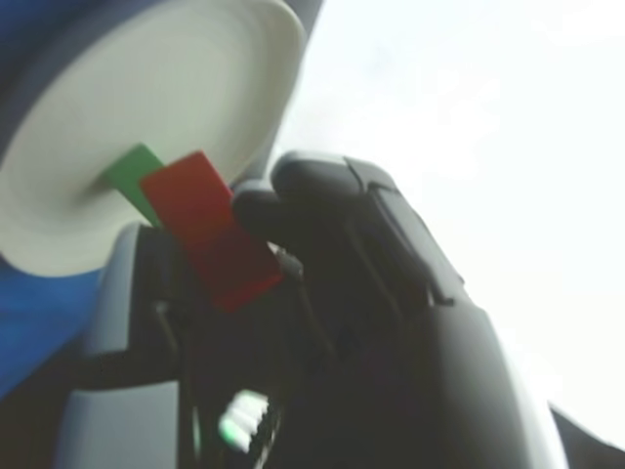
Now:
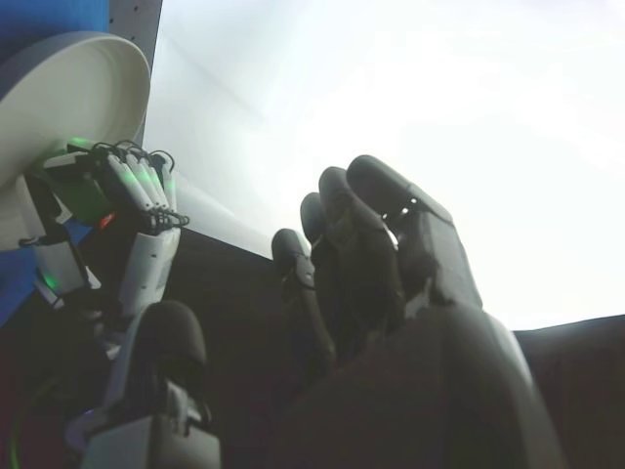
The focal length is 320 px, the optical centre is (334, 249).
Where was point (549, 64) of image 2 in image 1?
out of view
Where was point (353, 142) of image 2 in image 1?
[560, 184]
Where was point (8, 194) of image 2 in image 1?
[100, 201]
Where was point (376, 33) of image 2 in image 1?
out of view
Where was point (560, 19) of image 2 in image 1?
out of view
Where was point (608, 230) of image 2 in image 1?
out of view
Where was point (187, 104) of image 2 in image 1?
[333, 101]
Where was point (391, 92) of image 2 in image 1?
out of view
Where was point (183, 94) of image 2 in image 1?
[331, 88]
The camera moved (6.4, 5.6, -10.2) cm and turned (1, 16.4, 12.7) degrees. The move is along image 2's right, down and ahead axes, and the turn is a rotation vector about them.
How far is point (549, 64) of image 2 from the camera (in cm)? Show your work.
Match in image 1: out of view, so can't triangulate
Estimated depth ≈ 30.3 cm
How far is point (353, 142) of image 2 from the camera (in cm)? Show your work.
Match in image 1: (560, 184)
Lens distortion: small
Without the rotation = (560, 184) rotated by (-1, -16.4, -12.7) degrees = (428, 166)
Shift in x = 428 - 353 = 75 px
Pixels from centre = 428 - 334 = 94 px
Depth = (focal length · move right - pixels from centre · move ahead) / shift = (320 · 6.4 - 94 · (-10.2)) / 75 = (2048 - (-958.8)) / 75 = 3006.8 / 75 = 40.1 cm
